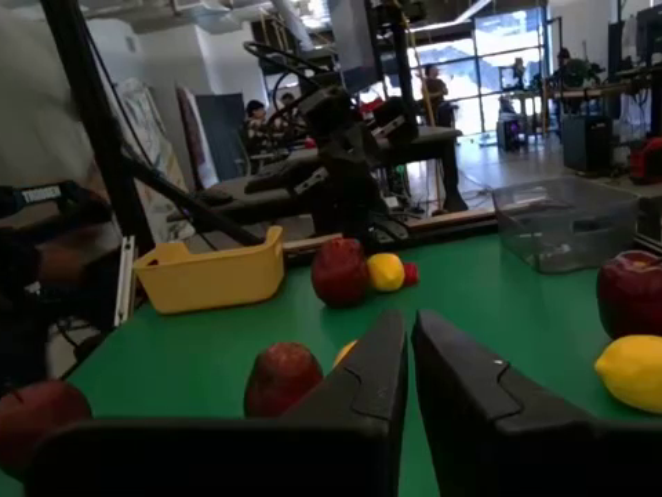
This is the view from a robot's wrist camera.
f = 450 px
In this image, the depth of pixel (577,89) is roughly 14 feet.
The straight-line distance between pixel (586,116) and pixel (568,362) is 15 feet.
Out of pixel (533,69) and pixel (545,232), closest to the camera is pixel (545,232).
Looking through the camera, pixel (586,116) is about 13 feet away.
Out of pixel (179,40) and pixel (62,35), closest to the camera is pixel (62,35).
